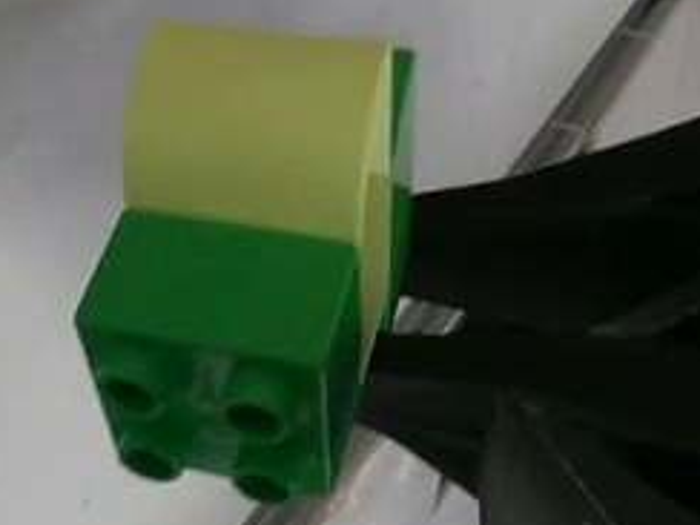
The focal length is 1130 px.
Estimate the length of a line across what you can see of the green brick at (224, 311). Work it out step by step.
True size ≈ 3.2 cm
Edges: (199, 467), (239, 227)
Size in the image = √((239 − 199)² + (467 − 227)²) = 243 px
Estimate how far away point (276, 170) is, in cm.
13.8
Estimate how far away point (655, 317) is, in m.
0.204
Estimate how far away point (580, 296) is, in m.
0.203
